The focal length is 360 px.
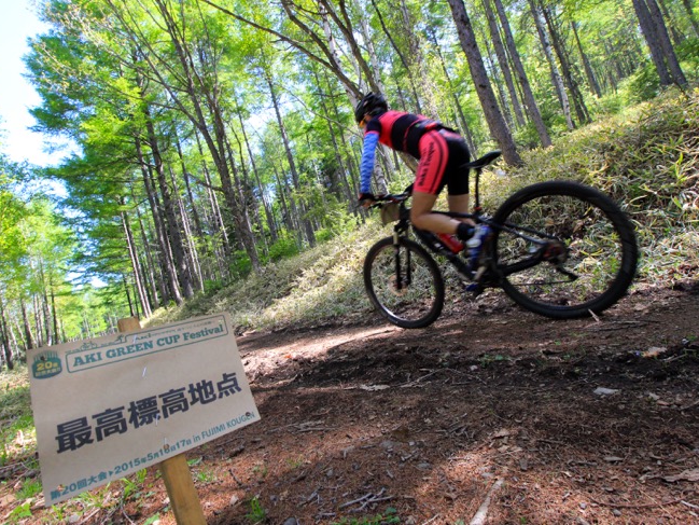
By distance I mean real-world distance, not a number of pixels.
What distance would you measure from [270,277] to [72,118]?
32.9 ft

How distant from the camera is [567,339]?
2.45m

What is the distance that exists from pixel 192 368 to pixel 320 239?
15807 mm

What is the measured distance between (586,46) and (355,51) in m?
25.3

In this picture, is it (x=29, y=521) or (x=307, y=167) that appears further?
(x=307, y=167)

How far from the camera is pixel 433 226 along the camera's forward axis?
2985 millimetres

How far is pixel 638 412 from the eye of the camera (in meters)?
1.52

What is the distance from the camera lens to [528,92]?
1321 cm

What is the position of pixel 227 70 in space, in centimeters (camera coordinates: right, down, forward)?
(-468, -736, 1385)

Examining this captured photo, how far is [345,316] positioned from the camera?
568cm

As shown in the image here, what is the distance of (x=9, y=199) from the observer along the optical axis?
11656 mm

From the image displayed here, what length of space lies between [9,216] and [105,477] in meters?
14.9

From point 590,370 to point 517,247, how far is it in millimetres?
2041

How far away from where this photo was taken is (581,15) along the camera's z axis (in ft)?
53.4

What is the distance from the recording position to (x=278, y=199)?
35979mm

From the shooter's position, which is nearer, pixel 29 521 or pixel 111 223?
pixel 29 521

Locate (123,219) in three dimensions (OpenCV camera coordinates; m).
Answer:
(-12.90, -2.45, 20.45)

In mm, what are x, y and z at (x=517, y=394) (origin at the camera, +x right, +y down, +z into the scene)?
(873, 684, 1905)

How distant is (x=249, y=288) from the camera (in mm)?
11890

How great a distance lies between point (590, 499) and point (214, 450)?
196 cm

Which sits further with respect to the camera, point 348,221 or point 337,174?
point 337,174

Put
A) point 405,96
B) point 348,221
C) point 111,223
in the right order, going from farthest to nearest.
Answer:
point 405,96, point 111,223, point 348,221

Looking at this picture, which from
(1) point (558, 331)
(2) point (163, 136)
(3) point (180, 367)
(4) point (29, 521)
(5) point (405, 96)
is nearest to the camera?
(3) point (180, 367)
